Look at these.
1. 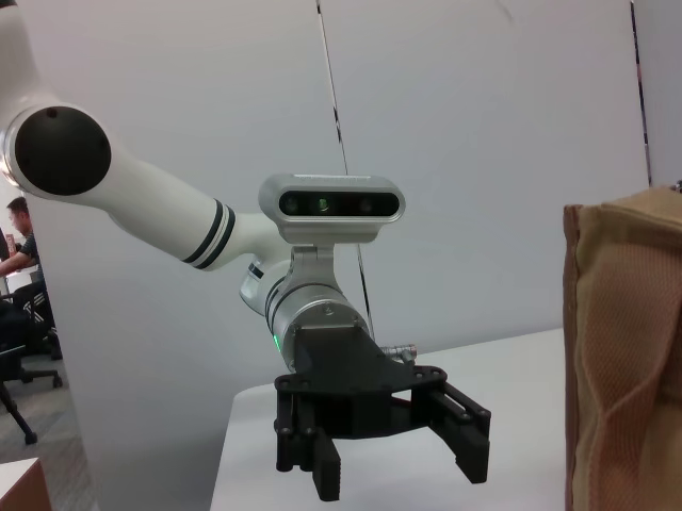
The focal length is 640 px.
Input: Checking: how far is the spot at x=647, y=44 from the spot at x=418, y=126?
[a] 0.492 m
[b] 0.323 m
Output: [b]
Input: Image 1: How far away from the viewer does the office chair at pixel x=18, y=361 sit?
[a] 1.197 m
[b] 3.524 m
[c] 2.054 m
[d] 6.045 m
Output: [b]
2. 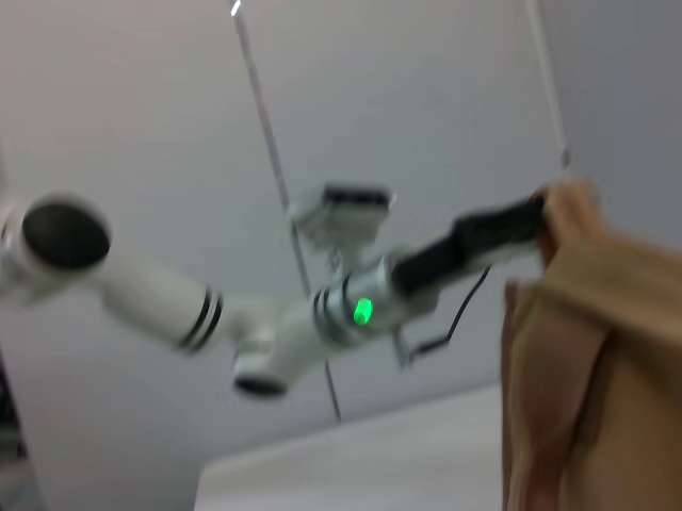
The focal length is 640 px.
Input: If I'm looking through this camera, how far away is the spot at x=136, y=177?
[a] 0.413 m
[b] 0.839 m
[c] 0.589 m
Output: [b]
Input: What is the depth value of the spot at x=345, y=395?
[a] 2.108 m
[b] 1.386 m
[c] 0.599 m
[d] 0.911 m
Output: [d]
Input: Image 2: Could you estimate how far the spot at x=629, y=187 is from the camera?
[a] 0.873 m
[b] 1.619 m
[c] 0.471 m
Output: [a]
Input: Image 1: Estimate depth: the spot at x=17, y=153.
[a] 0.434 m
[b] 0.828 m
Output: [a]
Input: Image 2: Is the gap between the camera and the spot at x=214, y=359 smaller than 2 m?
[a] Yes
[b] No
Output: [a]
